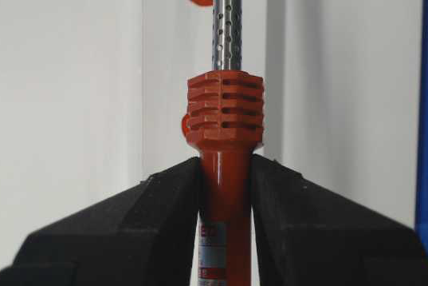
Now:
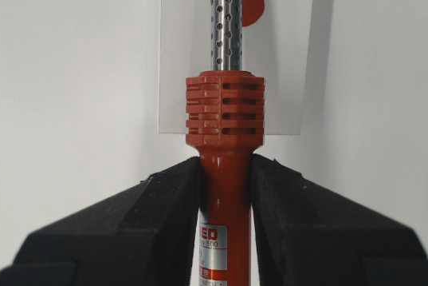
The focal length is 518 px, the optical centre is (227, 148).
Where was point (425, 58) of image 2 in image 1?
[371, 166]
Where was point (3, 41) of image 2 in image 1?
[23, 163]
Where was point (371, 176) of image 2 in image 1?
hidden
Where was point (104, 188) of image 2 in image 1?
hidden
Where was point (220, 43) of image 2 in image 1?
moved
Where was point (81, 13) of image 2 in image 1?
[88, 138]
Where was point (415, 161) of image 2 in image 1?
hidden
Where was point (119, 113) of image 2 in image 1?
hidden
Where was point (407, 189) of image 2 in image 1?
hidden
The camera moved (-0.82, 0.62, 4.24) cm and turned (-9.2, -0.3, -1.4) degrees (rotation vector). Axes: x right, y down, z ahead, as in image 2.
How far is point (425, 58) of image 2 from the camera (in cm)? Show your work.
Same point in image 1: (371, 166)
Lens distortion: small
With the camera's turn undone = (371, 166) rotated by (9.2, 0.3, 1.4) degrees = (375, 86)
Disparity in x = 375 - 425 = -50 px
Pixels from centre = 375 - 227 = 148 px
Depth = (focal length · move right - pixels from centre · move ahead) / disparity = (518 · (-0.82) - 148 · 4.24) / (-50) = (-424.76 - 627.52) / (-50) = -1052.28 / (-50) = 21.0 cm
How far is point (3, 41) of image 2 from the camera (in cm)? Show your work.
Same point in image 1: (23, 163)
Lens distortion: small
With the camera's turn undone = (23, 163) rotated by (9.2, 0.3, 1.4) degrees = (25, 74)
Disparity in y = 74 - 41 = 33 px
Pixels from centre = 74 - 148 = -74 px
Depth = (focal length · move down - pixels from centre · move ahead) / disparity = (518 · 0.62 - (-74) · 4.24) / 33 = (321.16 - (-313.76)) / 33 = 634.92 / 33 = 19.2 cm
